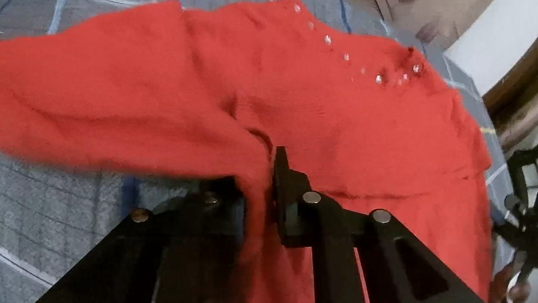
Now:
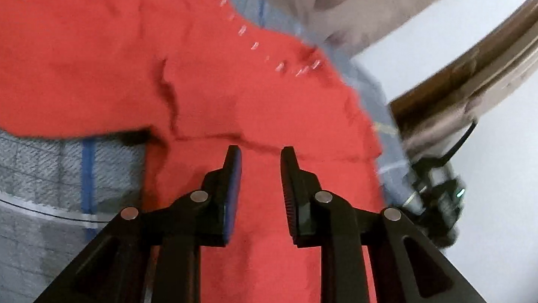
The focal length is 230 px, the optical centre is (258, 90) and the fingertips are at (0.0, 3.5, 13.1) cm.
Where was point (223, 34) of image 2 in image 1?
[306, 48]
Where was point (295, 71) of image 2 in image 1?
[395, 81]
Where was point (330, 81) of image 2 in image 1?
[434, 86]
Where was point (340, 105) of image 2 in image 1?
[447, 113]
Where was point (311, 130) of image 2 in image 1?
[417, 151]
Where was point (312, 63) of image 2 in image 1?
[412, 68]
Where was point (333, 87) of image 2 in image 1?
[438, 93]
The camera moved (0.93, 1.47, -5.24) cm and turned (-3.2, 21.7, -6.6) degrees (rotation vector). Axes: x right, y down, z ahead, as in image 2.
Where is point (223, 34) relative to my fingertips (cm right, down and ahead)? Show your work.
Match in image 1: (306, 48)
Lens distortion: small
Without the rotation = (306, 48) rotated by (3.2, -21.7, 6.6) degrees = (223, 36)
Parallax in y = 36 - 34 = 2 px, too small to triangulate
Estimated depth ~ 23.8 cm
Right of the camera ~ -3.7 cm
Down from the camera ~ -6.0 cm
Offset = (right, down, depth) - fingertips = (-3.7, -6.0, 23.8) - (0.0, 3.5, 13.1) = (-3.7, -9.5, 10.7) cm
Between the fingers? no
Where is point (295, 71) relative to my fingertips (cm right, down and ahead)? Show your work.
Match in image 1: (395, 81)
Lens distortion: too large to triangulate
Estimated depth ~ 31.4 cm
Right of the camera = (x - centre x) * depth / focal length = (295 - 258) * 31.4 / 230 = 5.1 cm
Down from the camera = (y - centre y) * depth / focal length = (71 - 90) * 31.4 / 230 = -2.6 cm
Offset = (right, down, depth) - fingertips = (5.1, -2.6, 31.4) - (0.0, 3.5, 13.1) = (5.1, -6.1, 18.3) cm
Between the fingers? no
